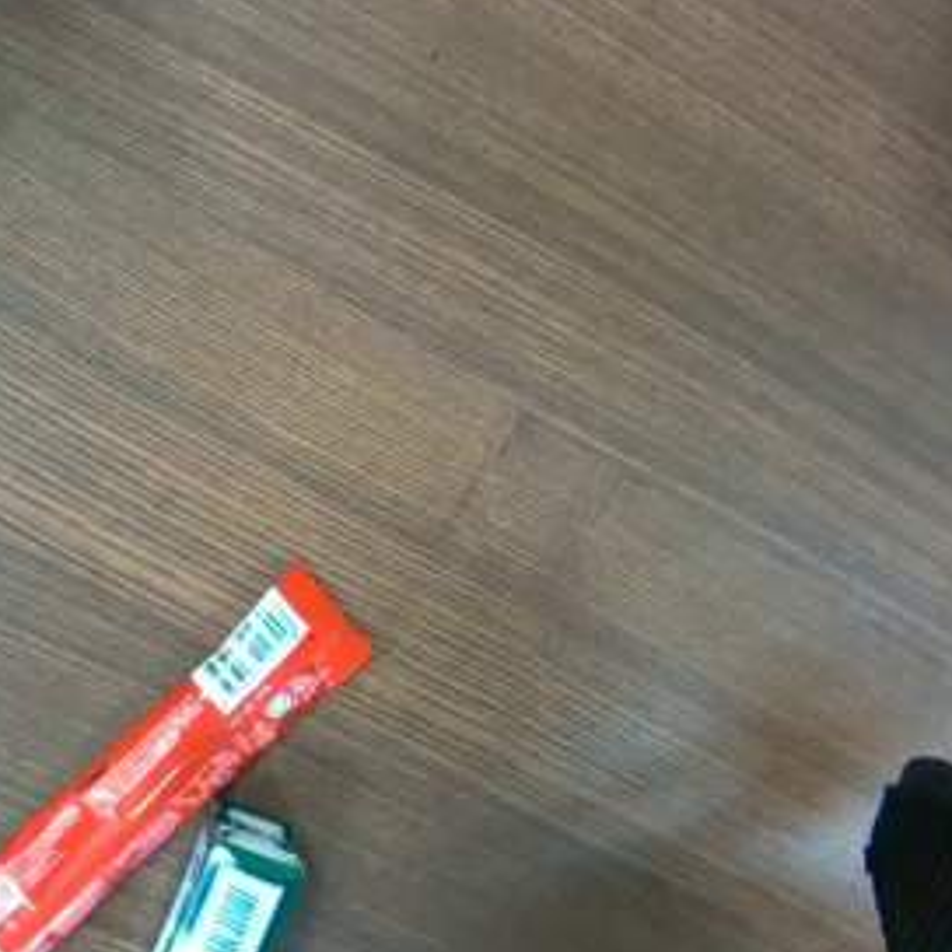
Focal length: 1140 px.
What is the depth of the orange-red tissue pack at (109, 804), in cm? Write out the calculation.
Actual size ≈ 2.6 cm
Endpoints: (84, 777), (151, 848)
Apparent size = √((151 - 84)² + (848 - 777)²) = 98 px
Distance = focal length × actual size / apparent size = 1140 × 2.6 / 98 = 30.2 cm
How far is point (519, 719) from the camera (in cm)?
33.6
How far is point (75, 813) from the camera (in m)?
0.304
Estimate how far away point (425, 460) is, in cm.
32.9
